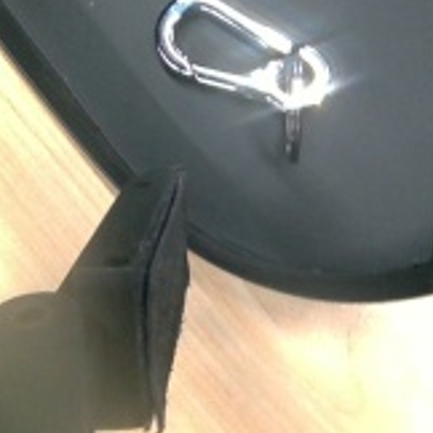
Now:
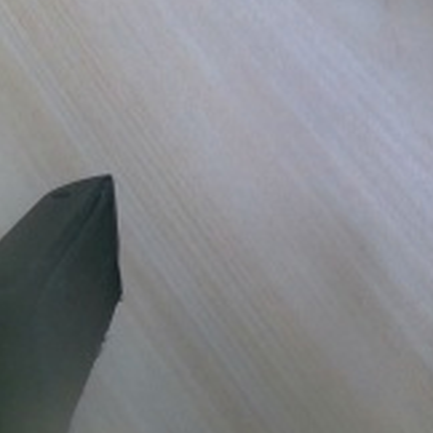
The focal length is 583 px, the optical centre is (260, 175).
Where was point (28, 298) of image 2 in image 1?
on the gripper
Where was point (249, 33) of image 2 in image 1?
[201, 387]
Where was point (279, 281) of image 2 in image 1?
out of view
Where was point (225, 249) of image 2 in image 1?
out of view
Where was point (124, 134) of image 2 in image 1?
out of view
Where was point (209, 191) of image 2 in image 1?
out of view
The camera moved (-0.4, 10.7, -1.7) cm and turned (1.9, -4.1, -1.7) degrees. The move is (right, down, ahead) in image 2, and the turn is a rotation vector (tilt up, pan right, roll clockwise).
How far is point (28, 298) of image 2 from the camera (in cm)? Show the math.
In image 1: it moves with the camera, so can't triangulate
Estimated depth ≈ 6.6 cm
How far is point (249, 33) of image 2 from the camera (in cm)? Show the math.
In image 1: (201, 387)
Lens distortion: small
Corrected for the turn = (201, 387) rotated by (-1.9, 4.1, 1.7) degrees = (236, 407)
Disparity in y = 407 − 33 = 374 px
Pixels from centre = 407 − 175 = 232 px
Depth = (focal length × move down − pixels from centre × move ahead) ÷ disparity = (583 × 10.7 − 232 × (-1.7)) ÷ 374 = (6238.1 − (-394.4)) ÷ 374 = 6632.5 ÷ 374 = 17.7 cm
